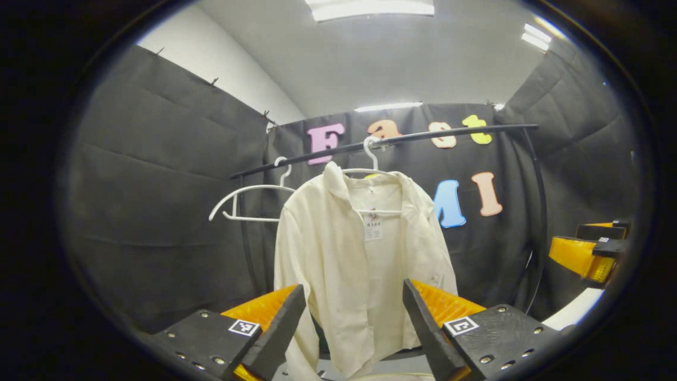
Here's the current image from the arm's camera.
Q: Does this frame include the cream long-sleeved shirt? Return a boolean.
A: true
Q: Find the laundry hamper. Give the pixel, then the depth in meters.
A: I can't see the laundry hamper here.
